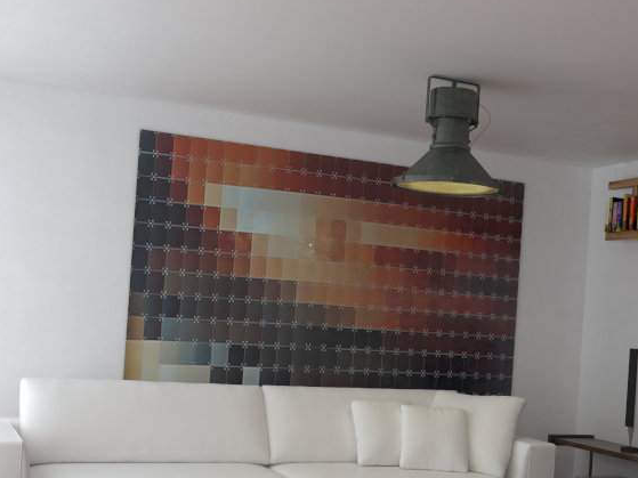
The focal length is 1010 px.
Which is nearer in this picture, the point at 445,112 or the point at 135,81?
the point at 445,112

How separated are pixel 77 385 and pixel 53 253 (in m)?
1.01

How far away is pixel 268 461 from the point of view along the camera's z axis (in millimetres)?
5646

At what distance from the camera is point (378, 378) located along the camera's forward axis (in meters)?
6.86

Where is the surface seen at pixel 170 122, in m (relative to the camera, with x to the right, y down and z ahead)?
(-0.91, -0.71, 6.46)

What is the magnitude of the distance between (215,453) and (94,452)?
0.64 meters

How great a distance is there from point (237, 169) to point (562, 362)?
9.24ft

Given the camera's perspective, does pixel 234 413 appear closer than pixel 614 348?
Yes

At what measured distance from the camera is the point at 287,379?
6632mm

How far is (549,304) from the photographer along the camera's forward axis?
7394 mm

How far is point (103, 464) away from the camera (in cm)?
528

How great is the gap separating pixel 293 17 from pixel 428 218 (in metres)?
2.90

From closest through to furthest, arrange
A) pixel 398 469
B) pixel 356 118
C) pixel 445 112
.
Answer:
pixel 445 112 < pixel 398 469 < pixel 356 118

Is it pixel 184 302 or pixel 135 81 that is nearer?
pixel 135 81

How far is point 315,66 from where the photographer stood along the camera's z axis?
5210 mm

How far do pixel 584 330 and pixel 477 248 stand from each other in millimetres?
1102

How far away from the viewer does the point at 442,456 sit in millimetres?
5652

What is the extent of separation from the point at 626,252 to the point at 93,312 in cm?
367

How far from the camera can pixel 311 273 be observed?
6.73m

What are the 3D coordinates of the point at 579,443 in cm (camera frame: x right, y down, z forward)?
(180, 142, 683)

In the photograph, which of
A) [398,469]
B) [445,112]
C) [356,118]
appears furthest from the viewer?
[356,118]

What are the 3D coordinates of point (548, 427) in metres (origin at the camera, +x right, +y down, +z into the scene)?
(1.70, 1.40, 7.34)

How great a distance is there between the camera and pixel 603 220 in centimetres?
739
